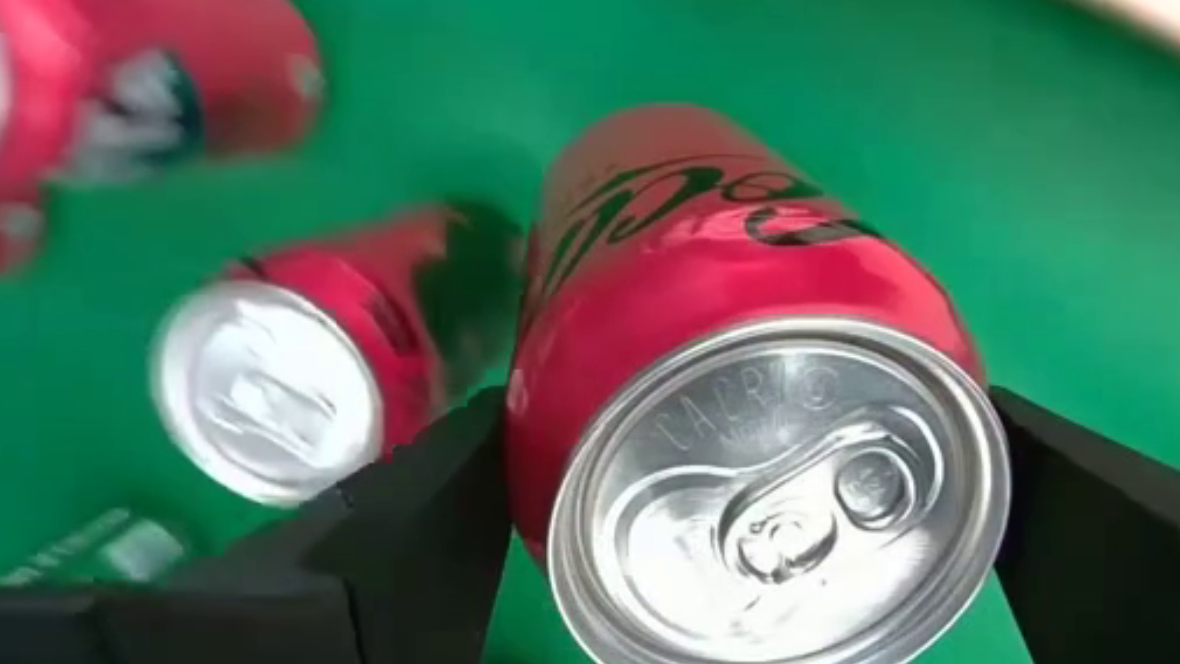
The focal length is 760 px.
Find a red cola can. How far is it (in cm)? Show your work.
Pixel: (755, 459)
Edge pixels: (514, 513), (947, 297)
Size in pixels = √((947 - 514)² + (513 - 297)²) = 484 px
True size ≈ 5.6 cm
Distance from the camera = focal length · true size / size in pixels = 760 · 5.6 / 484 = 8.8 cm
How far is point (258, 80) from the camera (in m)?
0.24
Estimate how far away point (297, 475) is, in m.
0.18
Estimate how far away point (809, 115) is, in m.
0.27
